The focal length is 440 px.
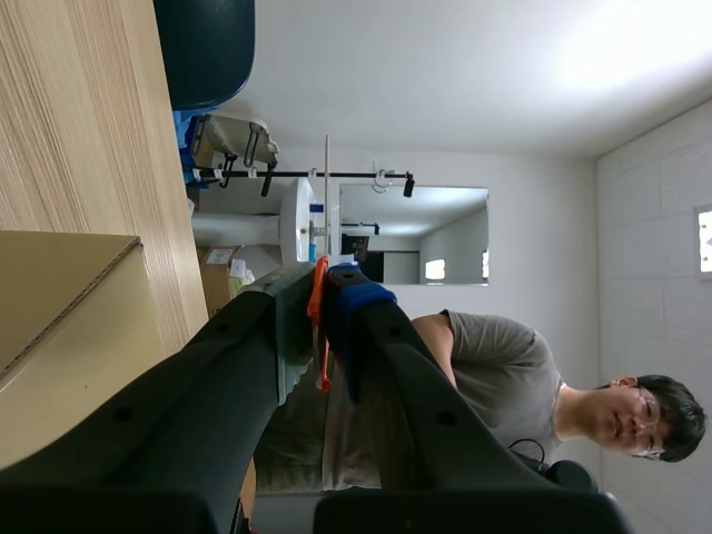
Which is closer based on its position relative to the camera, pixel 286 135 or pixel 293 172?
pixel 293 172

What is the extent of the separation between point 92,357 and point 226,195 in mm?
2440

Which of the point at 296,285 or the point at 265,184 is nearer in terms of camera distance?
the point at 296,285

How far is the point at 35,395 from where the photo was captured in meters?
0.107

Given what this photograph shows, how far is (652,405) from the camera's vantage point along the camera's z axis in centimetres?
84.4

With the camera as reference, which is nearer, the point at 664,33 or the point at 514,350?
the point at 514,350

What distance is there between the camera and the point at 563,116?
1.993 metres

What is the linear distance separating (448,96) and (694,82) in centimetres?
93.4

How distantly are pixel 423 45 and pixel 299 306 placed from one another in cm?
158.5

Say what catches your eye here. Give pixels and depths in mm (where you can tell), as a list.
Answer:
- paddle (325, 179)
- orange strip (319, 292): 105 mm
- person (490, 384): 924 mm

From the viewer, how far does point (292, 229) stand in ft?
7.296

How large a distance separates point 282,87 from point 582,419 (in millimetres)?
1591

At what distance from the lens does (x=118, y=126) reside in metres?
0.347

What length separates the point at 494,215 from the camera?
2.501 m

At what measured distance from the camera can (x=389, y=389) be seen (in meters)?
0.075

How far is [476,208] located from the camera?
2.632 meters

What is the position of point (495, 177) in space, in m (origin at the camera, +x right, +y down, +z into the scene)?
(0.765, -0.502, 2.505)

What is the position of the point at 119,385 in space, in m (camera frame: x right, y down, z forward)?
(-0.082, 0.041, 0.145)
